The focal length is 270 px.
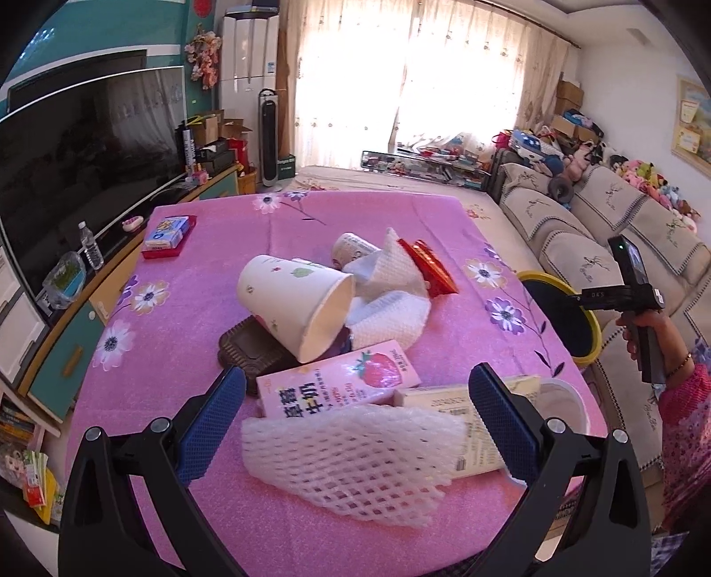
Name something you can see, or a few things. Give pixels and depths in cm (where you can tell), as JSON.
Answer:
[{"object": "tipped white paper cup", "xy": [293, 305], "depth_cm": 19.9}, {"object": "pink strawberry milk carton", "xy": [337, 386], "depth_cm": 19.3}, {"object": "dark brown plastic tray", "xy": [249, 351], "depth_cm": 21.8}, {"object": "shiny red wrapper", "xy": [425, 266], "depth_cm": 27.6}, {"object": "white foam net sleeve", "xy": [351, 461]}, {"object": "pink flowered tablecloth", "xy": [161, 396], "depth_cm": 19.7}]

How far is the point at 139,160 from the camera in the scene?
1.126m

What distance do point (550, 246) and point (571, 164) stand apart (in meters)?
1.230

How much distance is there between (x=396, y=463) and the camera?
0.137m

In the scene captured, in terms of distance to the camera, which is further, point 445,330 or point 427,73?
point 427,73

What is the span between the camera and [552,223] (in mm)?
1341

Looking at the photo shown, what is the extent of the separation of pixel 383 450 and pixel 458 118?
300.6 centimetres

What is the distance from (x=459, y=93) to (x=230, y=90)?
2168 millimetres

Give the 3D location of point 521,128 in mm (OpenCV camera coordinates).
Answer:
(1780, -1738, 2099)

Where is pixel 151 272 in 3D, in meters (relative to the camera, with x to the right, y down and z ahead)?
(-0.297, -0.030, 0.321)

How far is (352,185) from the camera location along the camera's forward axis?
2.041 m

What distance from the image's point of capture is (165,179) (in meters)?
1.411

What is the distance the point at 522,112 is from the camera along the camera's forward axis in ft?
6.493

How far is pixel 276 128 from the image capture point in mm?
2007

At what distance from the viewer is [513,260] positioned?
1427 millimetres

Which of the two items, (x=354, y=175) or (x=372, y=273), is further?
(x=354, y=175)

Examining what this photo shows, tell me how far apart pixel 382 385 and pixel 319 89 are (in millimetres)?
2917

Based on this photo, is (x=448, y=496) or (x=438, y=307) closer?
(x=448, y=496)
